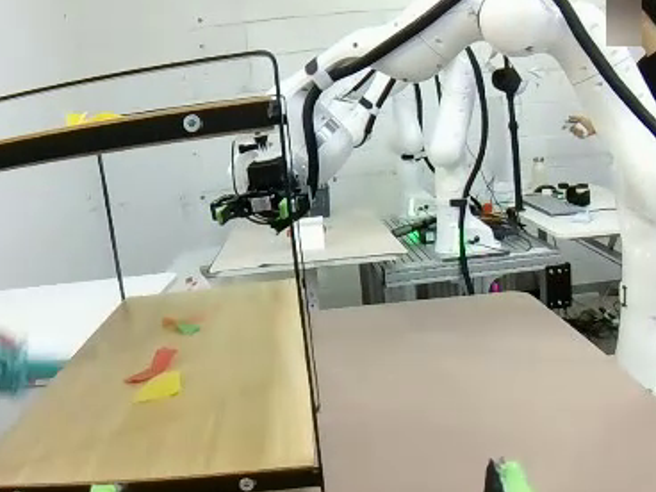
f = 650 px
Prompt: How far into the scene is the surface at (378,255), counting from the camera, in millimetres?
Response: approx. 1917 millimetres

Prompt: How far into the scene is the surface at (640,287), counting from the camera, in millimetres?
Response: approx. 935 millimetres

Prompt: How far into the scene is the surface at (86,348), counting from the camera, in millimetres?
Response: approx. 523 millimetres

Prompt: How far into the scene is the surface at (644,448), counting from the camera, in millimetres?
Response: approx. 573 millimetres

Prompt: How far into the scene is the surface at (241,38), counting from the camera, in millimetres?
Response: approx. 3412 millimetres

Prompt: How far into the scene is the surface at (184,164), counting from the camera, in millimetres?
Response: approx. 3497 millimetres

